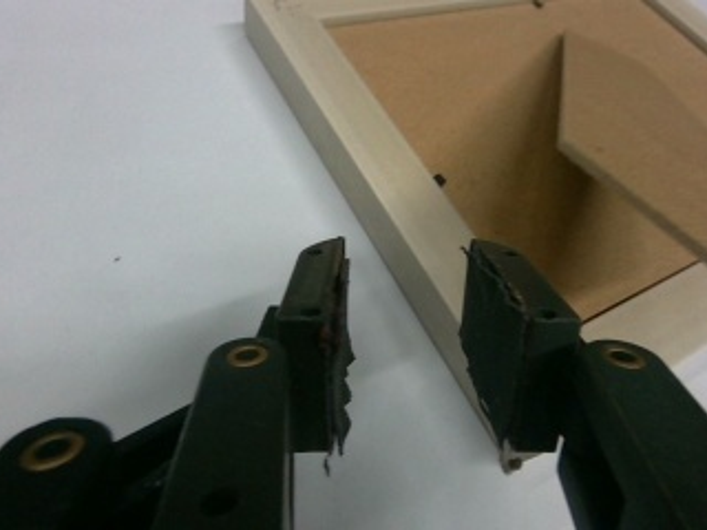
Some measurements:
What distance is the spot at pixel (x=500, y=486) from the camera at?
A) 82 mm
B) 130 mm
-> B
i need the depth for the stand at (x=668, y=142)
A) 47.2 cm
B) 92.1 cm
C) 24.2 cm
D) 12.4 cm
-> D
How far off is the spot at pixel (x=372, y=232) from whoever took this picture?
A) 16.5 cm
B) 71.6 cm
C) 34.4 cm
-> A
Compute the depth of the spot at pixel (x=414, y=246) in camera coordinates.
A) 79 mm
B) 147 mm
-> B
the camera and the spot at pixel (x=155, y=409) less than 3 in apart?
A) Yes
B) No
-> B
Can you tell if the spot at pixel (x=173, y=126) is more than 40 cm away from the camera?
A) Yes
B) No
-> B
